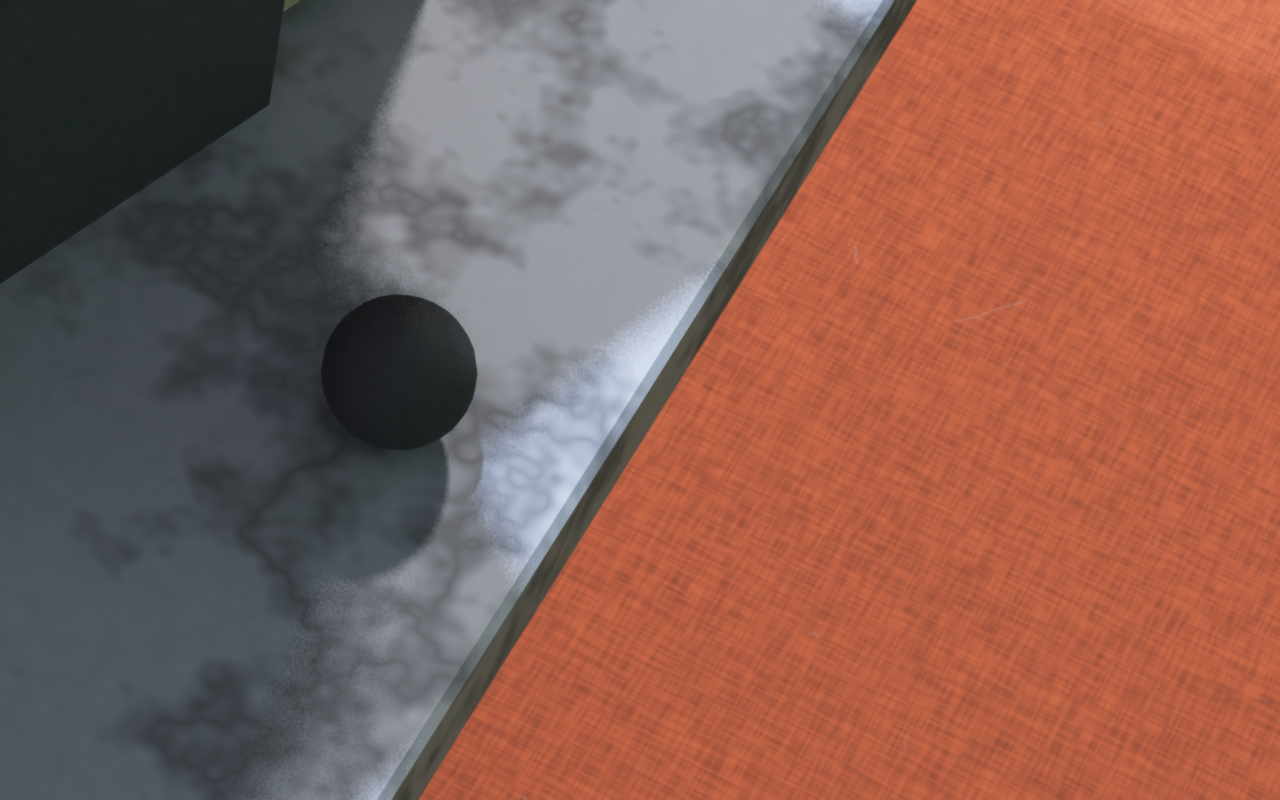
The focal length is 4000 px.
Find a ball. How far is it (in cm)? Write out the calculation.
Location: (399, 372)
Edge pixels: (321, 372), (476, 372)
Span in the image = 476 - 321 = 155 px
Real span ≈ 3.1 cm
Depth = focal length · real span / span in the image = 4000 · 3.1 / 155 = 80.0 cm
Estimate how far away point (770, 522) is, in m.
1.628
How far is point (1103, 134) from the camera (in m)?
1.793
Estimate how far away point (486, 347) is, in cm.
83.2
